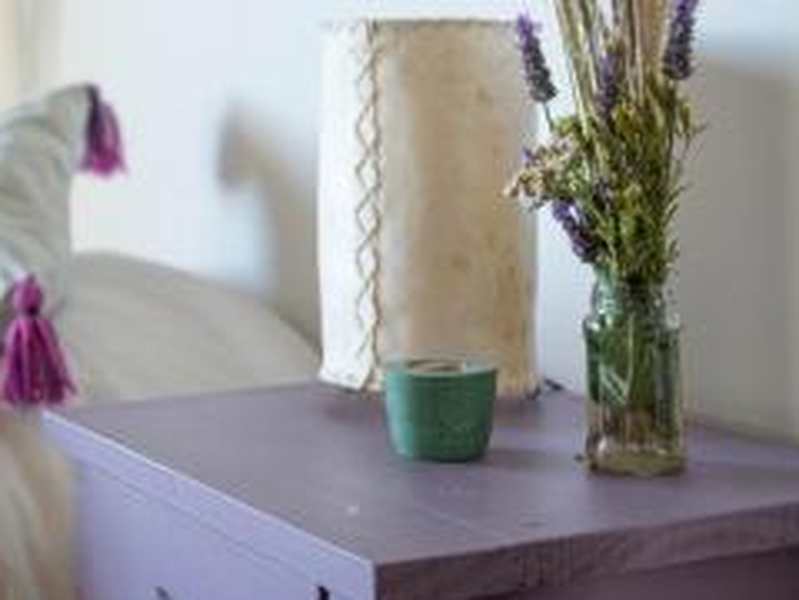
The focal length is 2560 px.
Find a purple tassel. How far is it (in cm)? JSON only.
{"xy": [31, 355], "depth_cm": 198.7}
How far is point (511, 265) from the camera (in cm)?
179.8
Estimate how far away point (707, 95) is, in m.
1.777
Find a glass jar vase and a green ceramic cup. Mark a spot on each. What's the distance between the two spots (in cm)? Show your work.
Glass jar vase: at (634, 381), depth ≈ 161.7 cm
Green ceramic cup: at (441, 408), depth ≈ 164.3 cm
Offset in the image plane ≈ 12.0 cm
Depth offset = 164.3 - 161.7 = 2.6 cm
Straight-line distance = sqrt(offset in the image plane^2 + depth offset^2) = sqrt(12.0^2 + 2.6^2) = 12.3 cm
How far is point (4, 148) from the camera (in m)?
2.186
